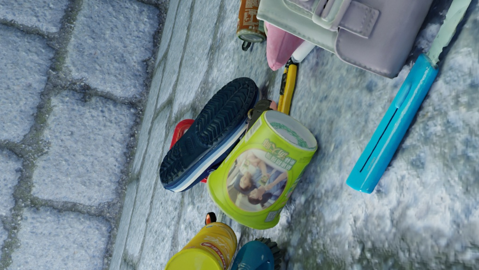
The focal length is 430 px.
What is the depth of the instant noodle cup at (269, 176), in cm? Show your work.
Edges: (288, 114), (232, 219)
Real span: about 15.1 cm
Apparent span = sqrt((288 - 232)^2 + (219 - 114)^2) = 119 px
Distance from the camera = focal length * real span / apparent span = 430 * 15.1 / 119 = 54.6 cm
